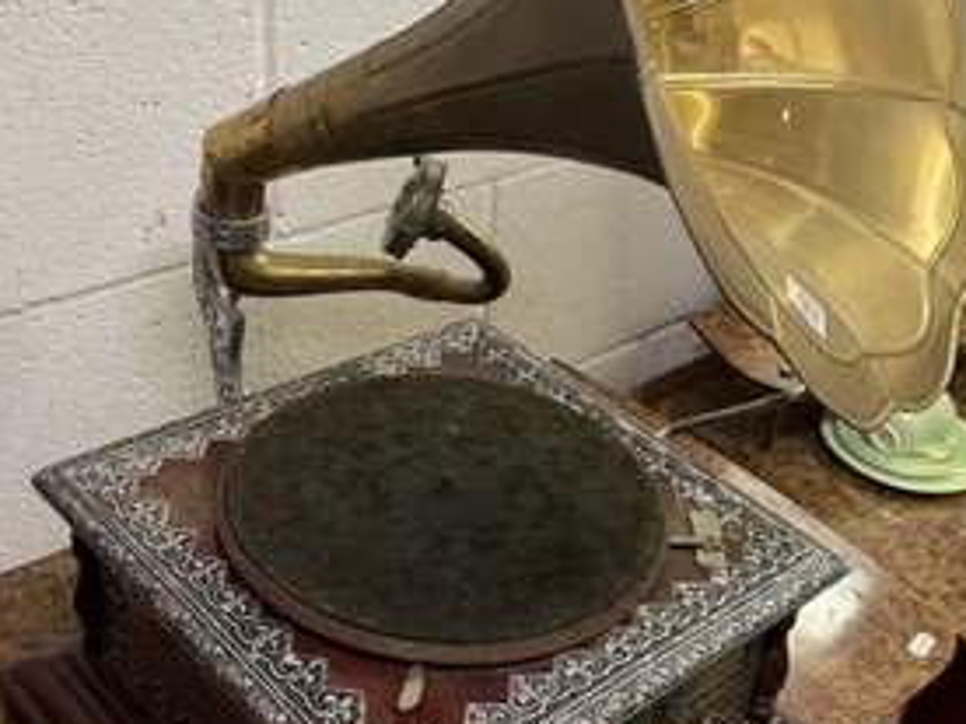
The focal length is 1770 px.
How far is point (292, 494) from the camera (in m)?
0.988
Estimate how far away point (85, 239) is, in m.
1.200
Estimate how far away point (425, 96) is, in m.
0.936
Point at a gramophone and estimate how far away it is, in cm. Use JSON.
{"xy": [463, 508], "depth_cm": 98.6}
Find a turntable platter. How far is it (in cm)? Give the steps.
Pixel: (442, 519)
Edges: (218, 494), (666, 543)
Size in the image = sqrt((666 - 218)^2 + (543 - 494)^2) = 451 px
Physical size ≈ 25.0 cm
Distance = focal length * physical size / size in the image = 1770 * 25.0 / 451 = 98.1 cm
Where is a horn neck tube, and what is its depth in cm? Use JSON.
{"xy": [435, 103], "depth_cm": 93.3}
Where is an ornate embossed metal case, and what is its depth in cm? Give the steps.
Pixel: (390, 722)
Edges: (89, 638), (782, 673)
Size in the image = sqrt((782 - 89)^2 + (673 - 638)^2) = 694 px
Physical size ≈ 36.6 cm
Distance = focal length * physical size / size in the image = 1770 * 36.6 / 694 = 93.3 cm
